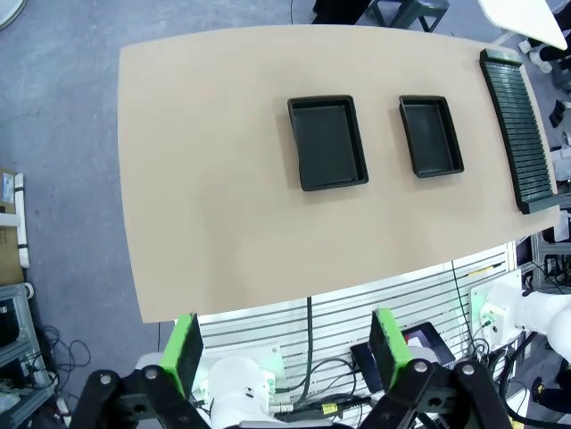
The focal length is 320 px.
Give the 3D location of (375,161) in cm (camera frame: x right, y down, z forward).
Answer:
(19.1, -12.1, 66.0)

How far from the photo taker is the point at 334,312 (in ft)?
2.523

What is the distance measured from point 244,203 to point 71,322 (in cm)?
133.9

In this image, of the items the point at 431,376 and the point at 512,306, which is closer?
the point at 431,376

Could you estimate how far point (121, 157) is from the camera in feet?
1.884

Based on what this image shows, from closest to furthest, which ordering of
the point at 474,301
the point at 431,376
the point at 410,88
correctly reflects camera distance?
the point at 431,376
the point at 410,88
the point at 474,301

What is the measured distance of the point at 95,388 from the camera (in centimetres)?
8.3

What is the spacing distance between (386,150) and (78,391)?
1831mm

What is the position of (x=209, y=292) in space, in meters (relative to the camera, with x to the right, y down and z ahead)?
(-0.146, 0.142, 0.591)

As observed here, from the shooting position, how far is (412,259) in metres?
0.663

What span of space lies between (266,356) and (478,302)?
0.645m

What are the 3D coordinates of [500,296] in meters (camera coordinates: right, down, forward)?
(0.640, 0.233, 0.790)

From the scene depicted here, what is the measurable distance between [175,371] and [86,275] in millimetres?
1555

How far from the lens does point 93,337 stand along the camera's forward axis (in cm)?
132.5

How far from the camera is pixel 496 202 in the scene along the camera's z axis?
715 millimetres

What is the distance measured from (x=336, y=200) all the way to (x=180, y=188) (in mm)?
309

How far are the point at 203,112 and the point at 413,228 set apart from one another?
0.506m

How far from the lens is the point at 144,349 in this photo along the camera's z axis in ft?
4.492

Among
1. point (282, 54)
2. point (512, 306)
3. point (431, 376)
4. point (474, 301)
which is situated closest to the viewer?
point (431, 376)

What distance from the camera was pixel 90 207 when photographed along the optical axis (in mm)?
1350

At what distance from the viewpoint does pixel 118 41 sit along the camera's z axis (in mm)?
1391

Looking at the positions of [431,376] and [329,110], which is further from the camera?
[329,110]

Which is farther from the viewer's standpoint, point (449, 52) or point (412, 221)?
point (449, 52)
